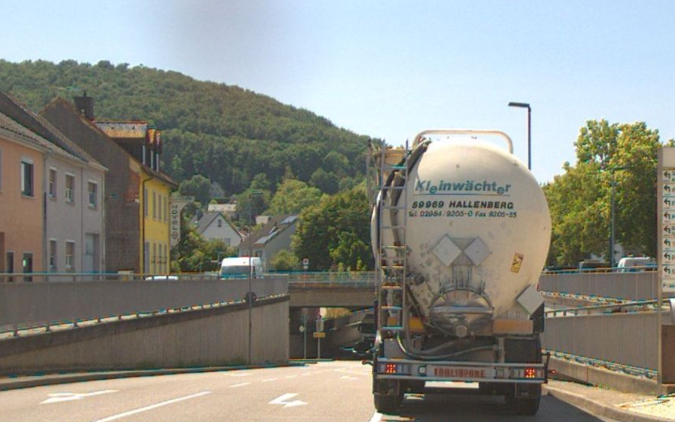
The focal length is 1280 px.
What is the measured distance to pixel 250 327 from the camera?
6539 centimetres

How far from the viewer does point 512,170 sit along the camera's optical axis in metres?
17.2

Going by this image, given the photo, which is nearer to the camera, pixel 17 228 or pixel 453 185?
pixel 453 185

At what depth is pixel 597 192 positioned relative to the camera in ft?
219

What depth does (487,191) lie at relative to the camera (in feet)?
55.8

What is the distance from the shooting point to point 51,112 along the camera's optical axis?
80.4m

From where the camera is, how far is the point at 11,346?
27762mm

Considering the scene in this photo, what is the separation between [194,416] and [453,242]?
15.1ft

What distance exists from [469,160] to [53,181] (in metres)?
44.1

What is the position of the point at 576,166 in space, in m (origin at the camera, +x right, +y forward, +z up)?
(12.73, 67.80, 2.27)

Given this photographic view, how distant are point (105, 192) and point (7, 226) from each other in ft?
60.1

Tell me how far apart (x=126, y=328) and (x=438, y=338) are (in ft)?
67.2

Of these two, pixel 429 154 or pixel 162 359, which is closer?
pixel 429 154

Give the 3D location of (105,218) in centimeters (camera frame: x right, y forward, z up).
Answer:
(-1214, 6900, -43)

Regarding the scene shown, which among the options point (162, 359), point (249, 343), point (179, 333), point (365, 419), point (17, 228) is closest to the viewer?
point (365, 419)

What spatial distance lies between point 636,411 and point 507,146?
13.4 feet

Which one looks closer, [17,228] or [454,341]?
[454,341]

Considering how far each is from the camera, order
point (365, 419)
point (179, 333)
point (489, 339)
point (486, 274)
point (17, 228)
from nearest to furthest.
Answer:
point (486, 274) → point (365, 419) → point (489, 339) → point (179, 333) → point (17, 228)

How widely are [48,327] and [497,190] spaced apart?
664 inches

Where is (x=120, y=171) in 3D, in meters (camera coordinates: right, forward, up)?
(-13.18, 80.08, 2.27)

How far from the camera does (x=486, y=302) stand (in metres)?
16.8

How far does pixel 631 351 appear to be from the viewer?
78.9 ft

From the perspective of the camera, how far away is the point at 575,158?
68.9 m
